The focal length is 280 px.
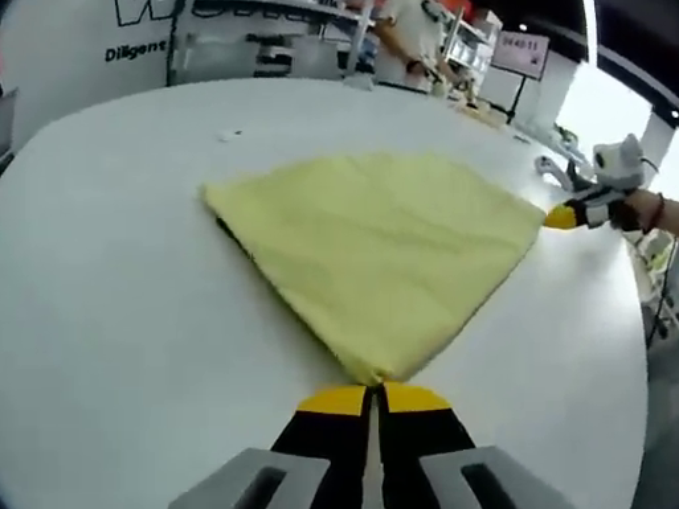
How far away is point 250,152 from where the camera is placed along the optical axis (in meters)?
0.31

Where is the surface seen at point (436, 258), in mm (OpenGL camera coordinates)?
(72, -3, -200)

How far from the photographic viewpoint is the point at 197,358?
0.400 ft

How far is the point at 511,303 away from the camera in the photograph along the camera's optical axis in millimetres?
192

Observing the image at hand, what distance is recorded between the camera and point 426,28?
3.653ft

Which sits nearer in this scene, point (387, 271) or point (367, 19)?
point (387, 271)

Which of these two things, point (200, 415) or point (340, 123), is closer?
point (200, 415)

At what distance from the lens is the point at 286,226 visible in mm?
192

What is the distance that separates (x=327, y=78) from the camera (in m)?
2.00

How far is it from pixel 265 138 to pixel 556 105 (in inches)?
227.76

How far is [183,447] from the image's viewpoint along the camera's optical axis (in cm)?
8.7

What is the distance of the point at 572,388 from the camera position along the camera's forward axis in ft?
0.44

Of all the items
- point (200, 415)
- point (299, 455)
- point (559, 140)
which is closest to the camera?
point (299, 455)

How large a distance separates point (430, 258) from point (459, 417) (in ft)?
0.38

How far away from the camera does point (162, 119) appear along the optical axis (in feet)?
1.25

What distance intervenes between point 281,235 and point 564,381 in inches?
9.05

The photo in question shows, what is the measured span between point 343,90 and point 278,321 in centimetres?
90.0

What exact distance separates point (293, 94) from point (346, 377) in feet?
2.29

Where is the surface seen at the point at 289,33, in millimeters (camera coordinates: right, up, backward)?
(-546, 2148, -2081)

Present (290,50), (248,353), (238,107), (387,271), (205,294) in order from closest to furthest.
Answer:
(248,353) < (205,294) < (387,271) < (238,107) < (290,50)

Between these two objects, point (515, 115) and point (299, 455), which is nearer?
point (299, 455)

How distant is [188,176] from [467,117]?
1256 millimetres

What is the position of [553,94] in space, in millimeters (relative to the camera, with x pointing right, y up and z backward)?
(3901, 3054, -3429)
